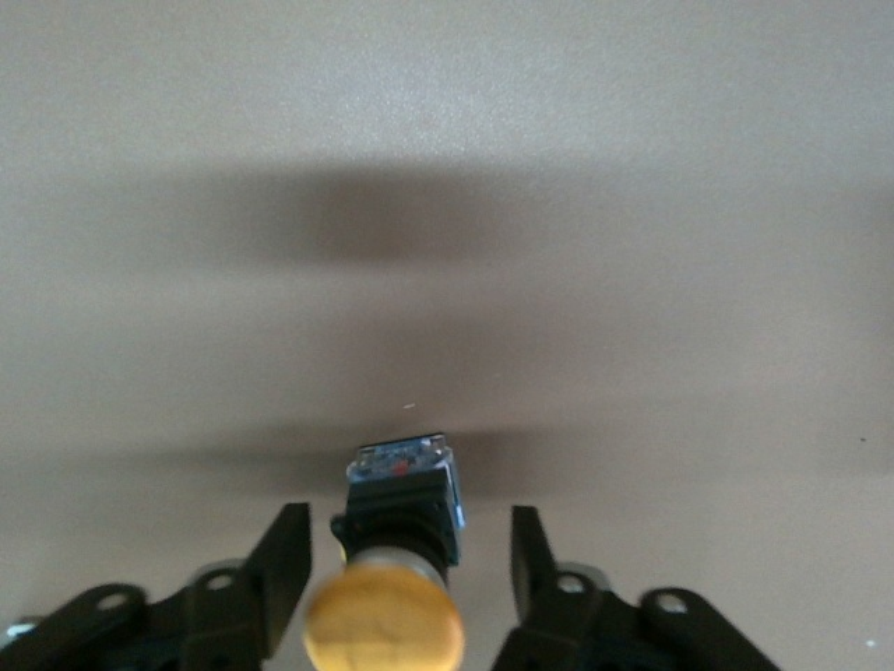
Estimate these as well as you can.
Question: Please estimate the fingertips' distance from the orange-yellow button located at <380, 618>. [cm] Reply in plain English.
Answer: The Euclidean distance from the gripper fingertips to the orange-yellow button located at <380, 618> is 4.0 centimeters.

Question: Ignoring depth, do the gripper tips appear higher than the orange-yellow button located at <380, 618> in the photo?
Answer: Yes.

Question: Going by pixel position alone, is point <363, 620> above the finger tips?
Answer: No.

